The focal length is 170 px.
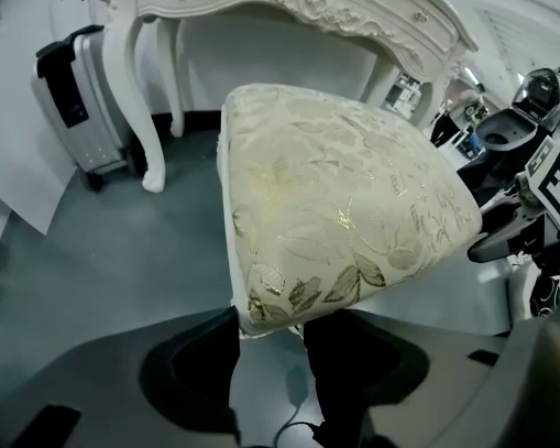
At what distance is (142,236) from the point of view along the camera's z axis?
0.479 metres

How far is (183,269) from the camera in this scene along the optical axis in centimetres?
45.7

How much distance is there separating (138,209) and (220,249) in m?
0.359

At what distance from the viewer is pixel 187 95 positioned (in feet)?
2.030

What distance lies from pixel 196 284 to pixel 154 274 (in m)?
0.141

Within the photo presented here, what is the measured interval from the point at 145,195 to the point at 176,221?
0.619 ft

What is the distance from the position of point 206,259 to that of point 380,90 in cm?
106.8

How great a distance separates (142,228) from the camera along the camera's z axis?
0.489 m

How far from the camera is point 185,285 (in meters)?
0.432

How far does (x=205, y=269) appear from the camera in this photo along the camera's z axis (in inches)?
18.43

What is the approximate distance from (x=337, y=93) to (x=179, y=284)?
3.589 feet

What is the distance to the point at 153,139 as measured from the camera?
420 mm

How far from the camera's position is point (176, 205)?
1.805 ft

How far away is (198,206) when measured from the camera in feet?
1.856

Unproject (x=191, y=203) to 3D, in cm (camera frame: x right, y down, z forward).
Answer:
(-32.0, -7.7, 56.7)

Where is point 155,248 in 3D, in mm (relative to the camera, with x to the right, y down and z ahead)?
(-406, 76, 472)

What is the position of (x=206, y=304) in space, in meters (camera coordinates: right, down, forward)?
(-0.208, 0.223, 0.416)

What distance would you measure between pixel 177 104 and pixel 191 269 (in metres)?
0.689
